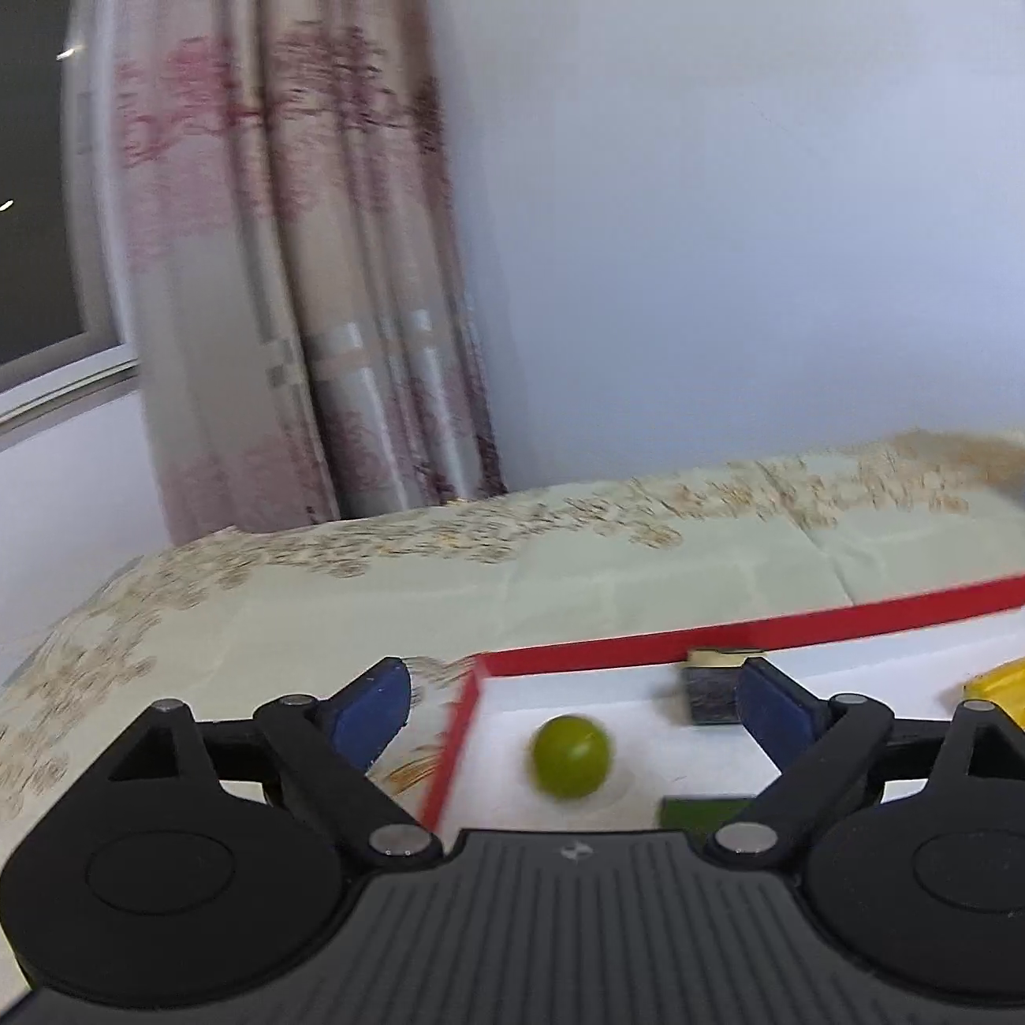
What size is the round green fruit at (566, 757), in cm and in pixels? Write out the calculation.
True size ≈ 3.1 cm
Edges: (531, 757), (611, 757)
Size in pixels = 611 − 531 = 80 px
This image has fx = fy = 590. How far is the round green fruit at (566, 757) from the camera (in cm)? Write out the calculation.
Distance = focal length × true size / size in pixels = 590 × 3.1 / 80 = 22.9 cm
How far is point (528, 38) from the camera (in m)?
0.86
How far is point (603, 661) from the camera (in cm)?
27.2
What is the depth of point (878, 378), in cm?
90.9
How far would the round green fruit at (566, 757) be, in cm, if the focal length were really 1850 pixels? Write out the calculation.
Distance = focal length × true size / size in pixels = 1850 × 3.1 / 80 = 71.7 cm
